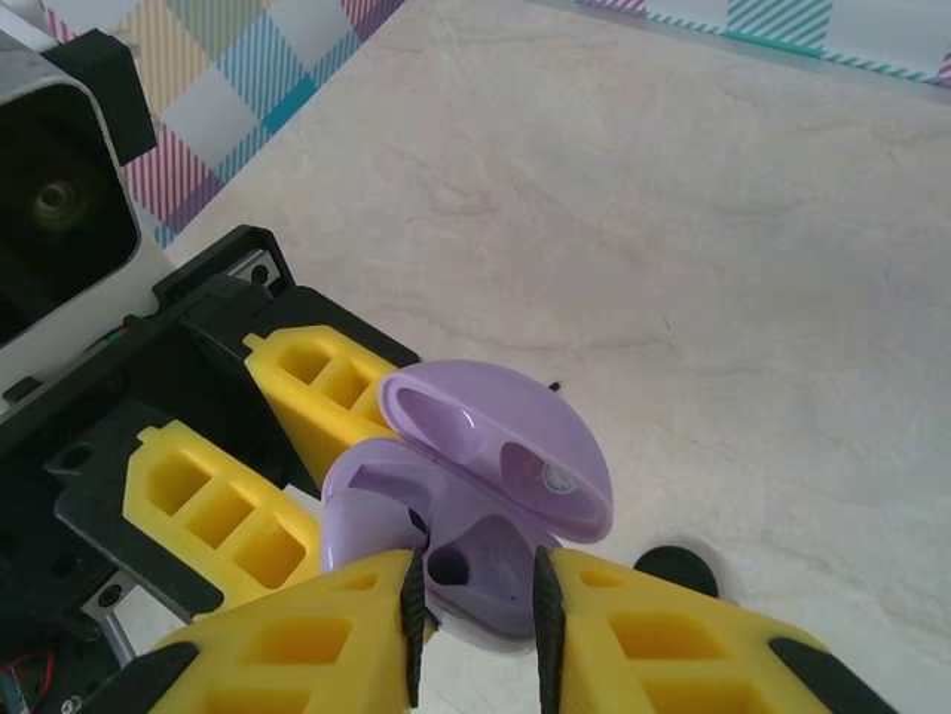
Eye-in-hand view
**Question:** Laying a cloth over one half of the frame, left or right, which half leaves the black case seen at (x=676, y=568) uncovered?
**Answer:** left

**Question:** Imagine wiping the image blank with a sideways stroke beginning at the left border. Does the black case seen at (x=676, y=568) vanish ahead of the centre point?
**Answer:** no

